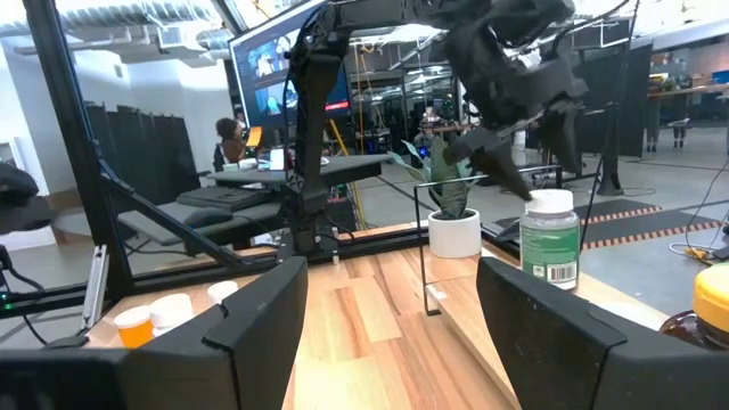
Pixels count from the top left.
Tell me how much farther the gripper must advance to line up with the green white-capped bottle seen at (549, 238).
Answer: ~279 mm
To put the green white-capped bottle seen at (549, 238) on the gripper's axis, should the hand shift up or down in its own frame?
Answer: down
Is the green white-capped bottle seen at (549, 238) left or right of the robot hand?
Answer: right
